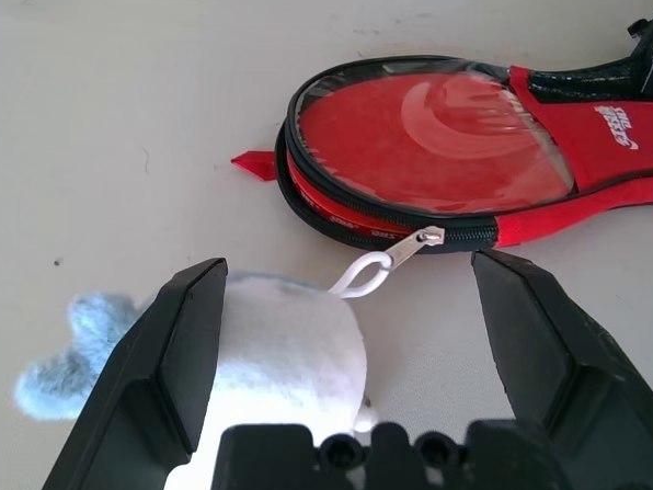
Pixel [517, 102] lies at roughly 28.4 cm from the camera.
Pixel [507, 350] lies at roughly 10.0 cm from the camera.
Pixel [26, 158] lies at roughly 27.1 cm from the camera.
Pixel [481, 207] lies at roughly 22.8 cm from the camera.
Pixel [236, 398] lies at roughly 11.8 cm from the camera.
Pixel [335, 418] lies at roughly 12.2 cm from the camera.
